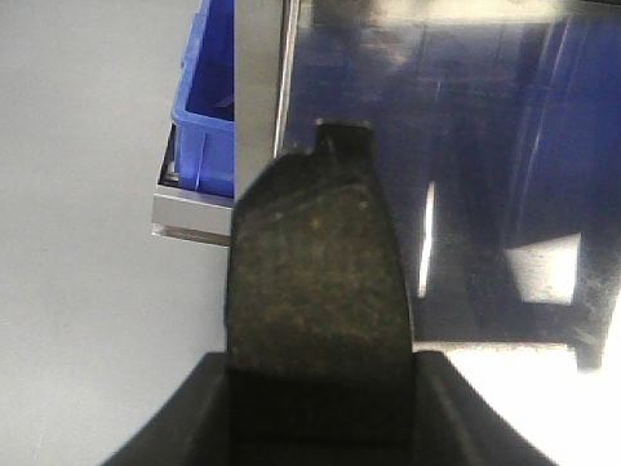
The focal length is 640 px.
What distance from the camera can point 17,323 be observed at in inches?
45.33

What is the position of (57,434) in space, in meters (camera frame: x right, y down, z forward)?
(-0.410, 0.328, 1.050)

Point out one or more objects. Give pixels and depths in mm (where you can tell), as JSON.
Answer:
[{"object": "steel tabletop", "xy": [546, 186], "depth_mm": 451}, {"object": "blue bin", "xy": [204, 97]}]

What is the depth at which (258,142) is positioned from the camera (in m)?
0.615

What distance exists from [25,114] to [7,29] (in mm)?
312

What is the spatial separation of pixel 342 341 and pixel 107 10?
176.2 cm

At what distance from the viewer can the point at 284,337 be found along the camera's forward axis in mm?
112

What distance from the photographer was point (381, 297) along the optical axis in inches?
4.42

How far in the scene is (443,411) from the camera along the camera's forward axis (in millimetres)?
98

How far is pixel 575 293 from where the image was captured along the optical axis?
15.40 inches

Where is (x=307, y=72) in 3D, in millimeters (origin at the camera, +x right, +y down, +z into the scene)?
(-2, -129, 516)

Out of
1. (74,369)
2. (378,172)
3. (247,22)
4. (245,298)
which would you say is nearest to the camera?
(245,298)

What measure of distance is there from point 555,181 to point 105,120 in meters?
1.201

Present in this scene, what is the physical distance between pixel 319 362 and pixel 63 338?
1.130 m

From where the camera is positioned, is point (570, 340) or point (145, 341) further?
point (145, 341)

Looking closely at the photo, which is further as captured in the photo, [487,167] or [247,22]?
[247,22]

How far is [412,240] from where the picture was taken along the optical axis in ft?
1.328

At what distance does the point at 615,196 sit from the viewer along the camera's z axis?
1.484 feet
